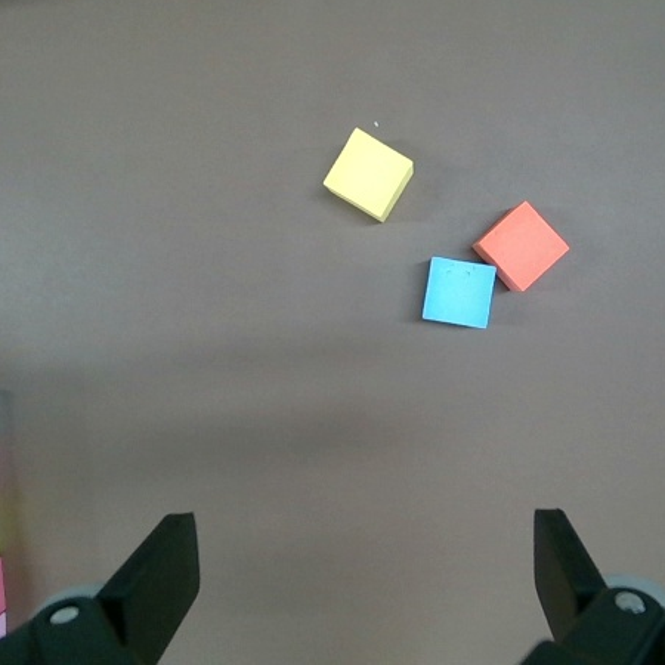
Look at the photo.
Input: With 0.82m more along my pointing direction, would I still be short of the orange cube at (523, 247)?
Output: No
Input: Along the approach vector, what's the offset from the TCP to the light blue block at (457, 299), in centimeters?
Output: 38cm
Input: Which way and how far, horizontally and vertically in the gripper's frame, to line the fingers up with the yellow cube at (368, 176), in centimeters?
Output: Left: 2cm; up: 14cm
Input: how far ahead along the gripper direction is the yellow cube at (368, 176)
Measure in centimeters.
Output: 38cm
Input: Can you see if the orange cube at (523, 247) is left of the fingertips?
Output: No
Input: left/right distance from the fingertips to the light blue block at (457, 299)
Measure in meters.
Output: Right: 0.06m
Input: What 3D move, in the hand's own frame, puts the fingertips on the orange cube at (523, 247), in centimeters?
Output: Right: 12cm; up: 8cm; forward: 37cm
